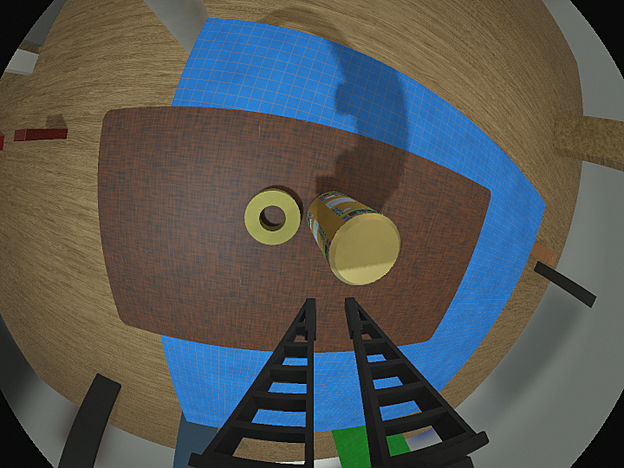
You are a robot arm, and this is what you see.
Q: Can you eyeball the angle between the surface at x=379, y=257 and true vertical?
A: ~90°
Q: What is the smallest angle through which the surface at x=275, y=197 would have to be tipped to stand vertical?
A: ~90°
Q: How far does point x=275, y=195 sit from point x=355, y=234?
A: ~0.12 metres
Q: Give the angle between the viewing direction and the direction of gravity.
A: ~22°
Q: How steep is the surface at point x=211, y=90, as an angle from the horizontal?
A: ~0°
